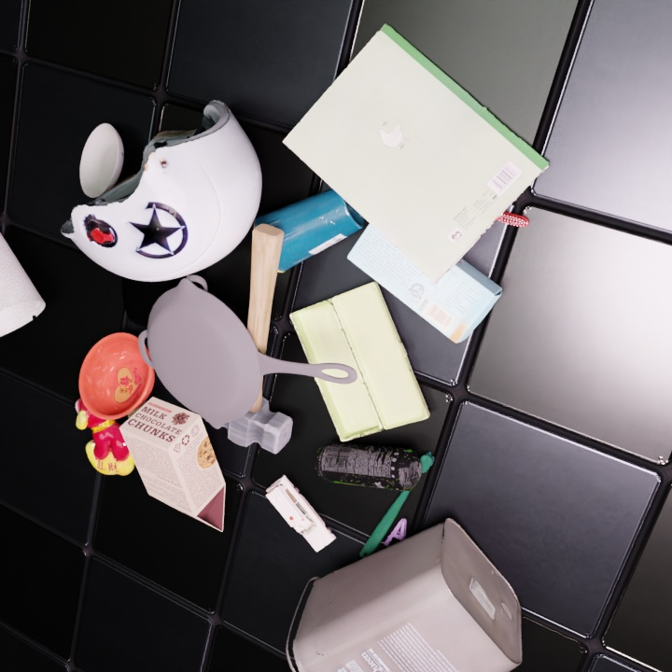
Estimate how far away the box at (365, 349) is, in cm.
110.2
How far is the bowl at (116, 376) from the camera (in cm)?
126.1
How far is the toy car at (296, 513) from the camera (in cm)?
119.4
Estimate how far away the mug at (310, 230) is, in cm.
106.5
